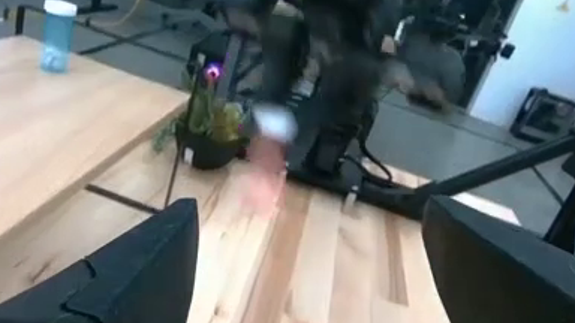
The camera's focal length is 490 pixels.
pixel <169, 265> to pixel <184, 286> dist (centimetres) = 1
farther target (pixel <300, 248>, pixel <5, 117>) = pixel <300, 248>
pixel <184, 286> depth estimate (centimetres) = 9
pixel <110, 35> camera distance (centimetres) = 348
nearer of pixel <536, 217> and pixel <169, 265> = pixel <169, 265>
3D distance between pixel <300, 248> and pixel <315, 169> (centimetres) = 19
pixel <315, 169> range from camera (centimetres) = 74
